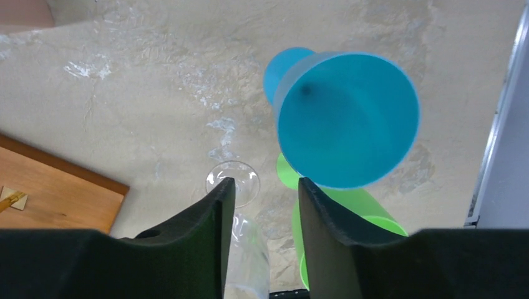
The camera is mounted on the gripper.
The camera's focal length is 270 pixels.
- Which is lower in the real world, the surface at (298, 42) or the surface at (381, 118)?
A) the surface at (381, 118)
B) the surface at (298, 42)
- B
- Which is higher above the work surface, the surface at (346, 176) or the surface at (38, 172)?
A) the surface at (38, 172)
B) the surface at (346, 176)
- B
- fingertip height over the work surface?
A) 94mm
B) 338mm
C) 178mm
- C
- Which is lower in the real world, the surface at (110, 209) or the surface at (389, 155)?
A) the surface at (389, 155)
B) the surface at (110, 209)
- B
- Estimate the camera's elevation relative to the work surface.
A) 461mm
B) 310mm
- B
